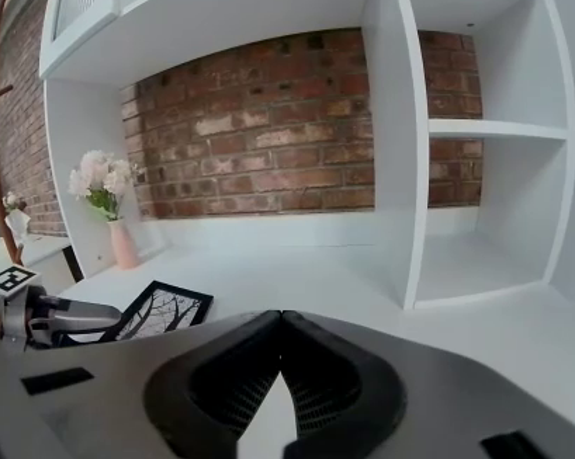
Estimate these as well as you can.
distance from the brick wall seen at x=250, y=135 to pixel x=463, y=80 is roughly 0.595 metres
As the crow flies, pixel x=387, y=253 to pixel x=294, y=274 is 0.181 metres.
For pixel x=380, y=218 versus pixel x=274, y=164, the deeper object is pixel x=274, y=164.
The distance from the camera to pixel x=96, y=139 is 0.427 metres.
